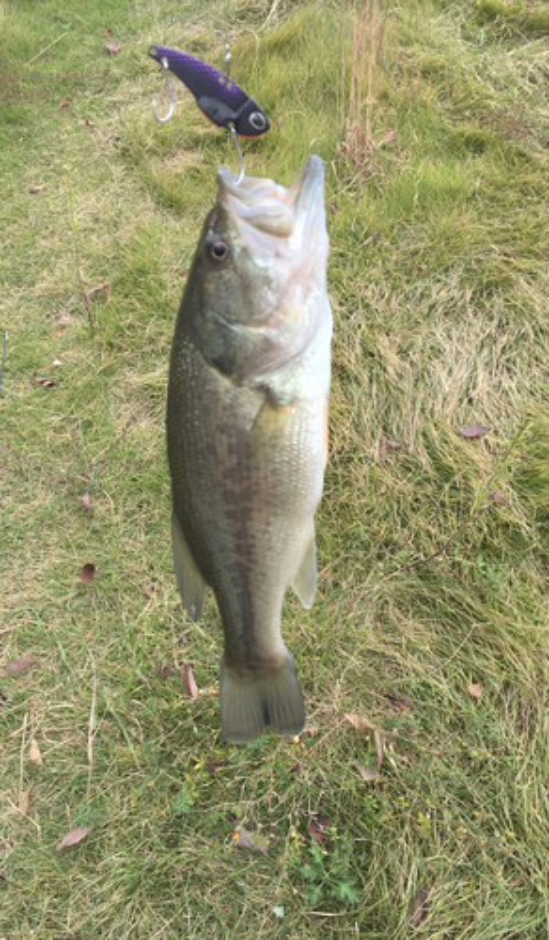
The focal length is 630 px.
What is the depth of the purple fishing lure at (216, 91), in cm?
35.1
